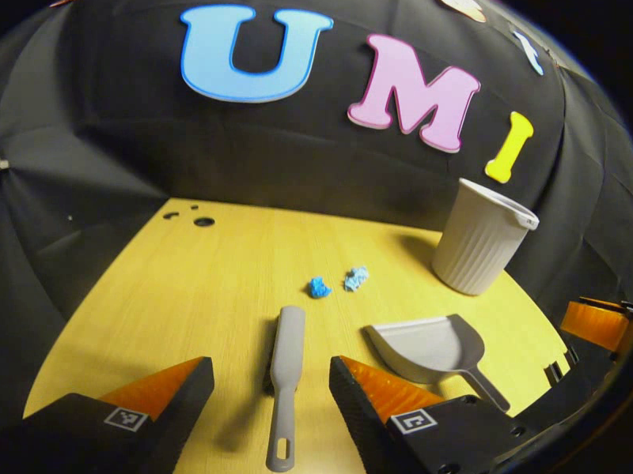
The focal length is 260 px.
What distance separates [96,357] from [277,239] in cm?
43.7

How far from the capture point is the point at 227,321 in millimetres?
317

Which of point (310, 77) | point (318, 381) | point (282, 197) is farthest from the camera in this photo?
point (282, 197)

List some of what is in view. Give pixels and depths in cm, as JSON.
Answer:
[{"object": "yellow wood-grain desktop", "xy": [180, 290], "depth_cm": 34.4}, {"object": "small grey plastic hand broom", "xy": [286, 369], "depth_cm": 21.3}]

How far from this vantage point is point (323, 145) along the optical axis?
1.863 ft

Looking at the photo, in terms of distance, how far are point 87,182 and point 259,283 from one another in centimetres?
54.4

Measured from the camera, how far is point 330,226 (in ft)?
2.216

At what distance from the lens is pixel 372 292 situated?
45.3 cm

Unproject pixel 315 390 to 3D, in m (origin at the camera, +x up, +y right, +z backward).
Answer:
(-0.205, 0.007, -0.249)

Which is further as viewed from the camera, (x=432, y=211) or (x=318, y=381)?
(x=432, y=211)

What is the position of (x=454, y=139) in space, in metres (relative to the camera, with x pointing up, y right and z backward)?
(0.303, 0.391, -0.576)

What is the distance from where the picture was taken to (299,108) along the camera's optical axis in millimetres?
498

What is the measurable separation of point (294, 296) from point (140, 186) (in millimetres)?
529

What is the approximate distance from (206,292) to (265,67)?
19.78 inches

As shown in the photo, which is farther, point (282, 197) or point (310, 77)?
point (282, 197)

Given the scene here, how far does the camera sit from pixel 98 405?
0.047 m

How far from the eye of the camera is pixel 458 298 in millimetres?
489

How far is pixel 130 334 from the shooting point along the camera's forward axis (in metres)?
0.240
